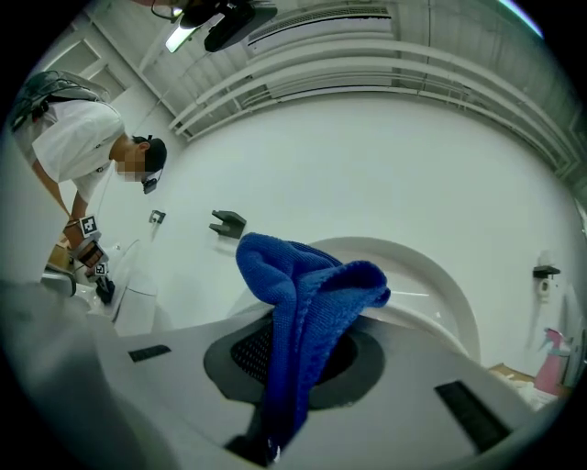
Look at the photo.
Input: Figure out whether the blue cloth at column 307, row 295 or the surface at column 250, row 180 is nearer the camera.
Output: The blue cloth at column 307, row 295
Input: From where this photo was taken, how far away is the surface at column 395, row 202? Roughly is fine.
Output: 50 cm
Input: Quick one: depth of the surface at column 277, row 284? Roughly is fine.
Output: 10 cm
